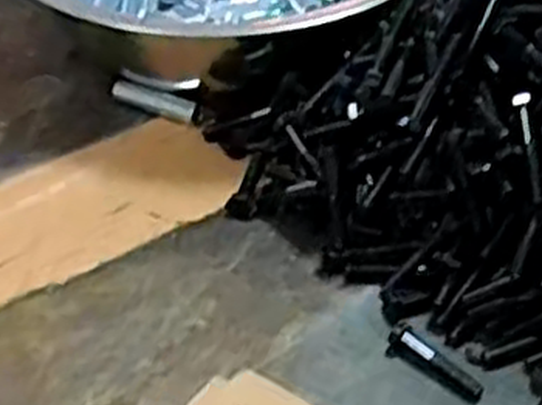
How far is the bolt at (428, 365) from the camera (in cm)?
54.2
